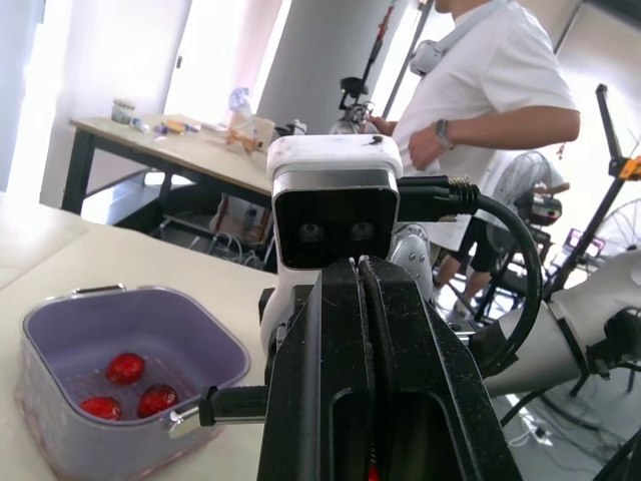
**Which is closest to the camera between point (524, 126) and point (212, 346)?**
Point (212, 346)

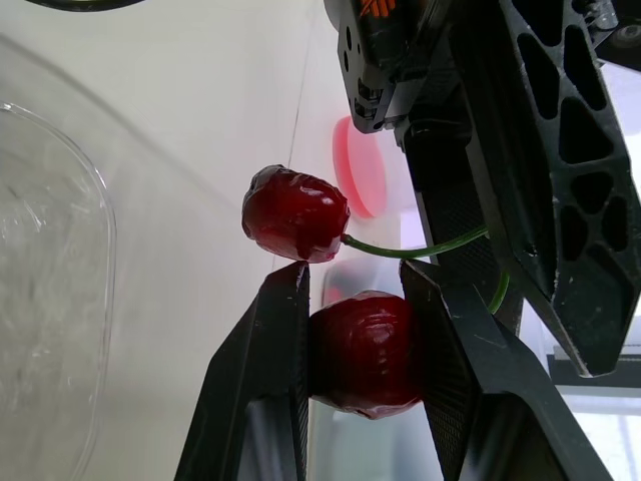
**Which is closest to the camera between point (13, 55) and point (352, 363)?**
Point (352, 363)

